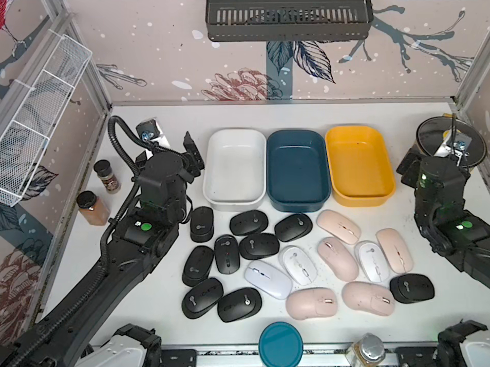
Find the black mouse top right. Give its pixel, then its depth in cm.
(296, 226), 92.5 cm
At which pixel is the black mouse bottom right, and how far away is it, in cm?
(243, 303), 80.7 cm
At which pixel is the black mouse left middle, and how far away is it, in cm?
(199, 260), 87.6 cm
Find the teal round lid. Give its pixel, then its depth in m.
(281, 344), 0.710 m
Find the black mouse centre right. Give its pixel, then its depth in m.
(252, 246), 0.889 m
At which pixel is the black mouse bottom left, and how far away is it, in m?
(202, 297), 0.811 m
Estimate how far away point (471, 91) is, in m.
1.213
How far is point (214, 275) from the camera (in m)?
0.879
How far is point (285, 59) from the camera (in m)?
1.168
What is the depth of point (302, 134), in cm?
106.6
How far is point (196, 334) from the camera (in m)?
0.797
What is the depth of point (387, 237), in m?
0.920
